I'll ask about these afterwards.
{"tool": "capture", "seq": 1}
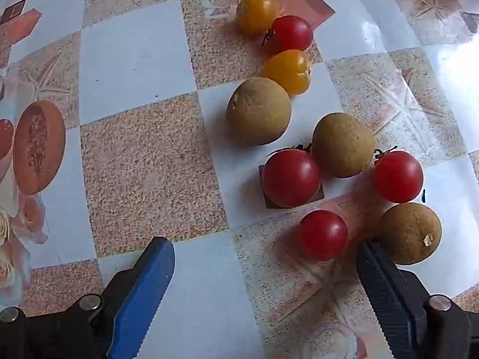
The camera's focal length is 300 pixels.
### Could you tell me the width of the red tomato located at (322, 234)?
2.0 cm.

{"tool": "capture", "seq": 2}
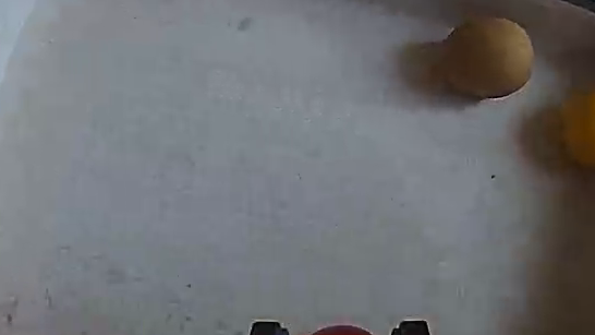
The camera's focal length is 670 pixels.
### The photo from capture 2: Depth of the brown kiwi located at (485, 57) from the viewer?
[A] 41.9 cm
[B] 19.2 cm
[B] 19.2 cm

